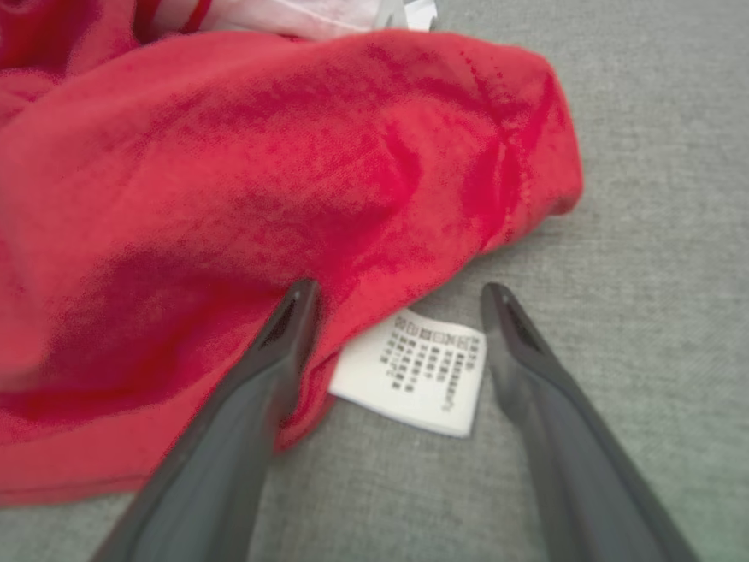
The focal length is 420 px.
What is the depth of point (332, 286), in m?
0.102
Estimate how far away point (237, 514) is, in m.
0.060
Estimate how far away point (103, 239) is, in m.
0.084
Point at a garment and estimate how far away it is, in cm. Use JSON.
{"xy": [117, 178], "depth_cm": 8.6}
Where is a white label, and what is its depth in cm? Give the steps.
Location: (409, 368)
Opposite edges: (344, 348), (479, 387)
Size in the image = √((479 − 344)² + (387 − 348)²) = 141 px
Real size ≈ 3.1 cm
Distance = focal length × real size / size in the image = 420 × 3.1 / 141 = 9.2 cm
